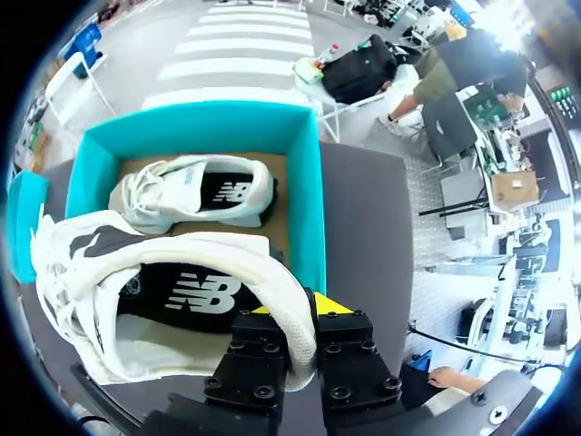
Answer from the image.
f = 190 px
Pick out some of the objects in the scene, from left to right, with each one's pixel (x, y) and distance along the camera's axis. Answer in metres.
blue plastic bin: [222, 126], 0.231 m
black backpack: [357, 75], 0.668 m
white chair: [406, 78], 0.573 m
black chair: [449, 132], 0.856 m

